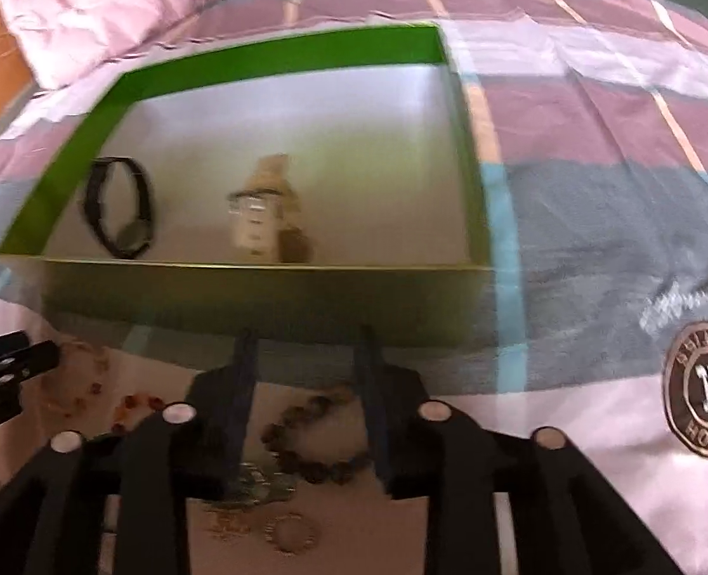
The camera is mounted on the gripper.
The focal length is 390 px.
The camera depth at the spot at pixel (597, 380) is 6.5 in.
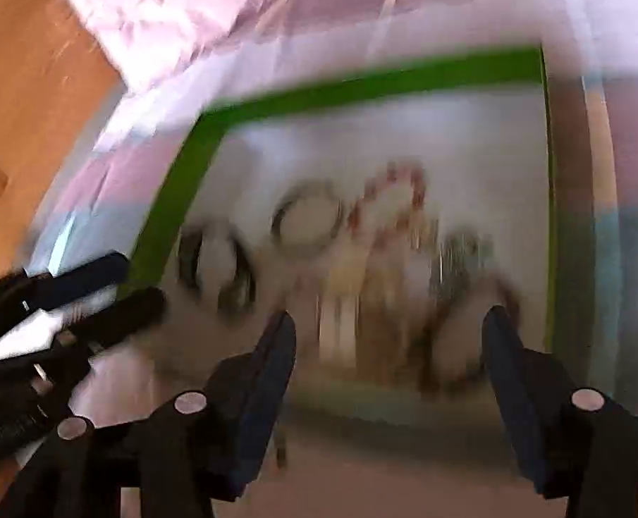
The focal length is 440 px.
The camera depth at the spot at pixel (348, 342) is 8.9 in.
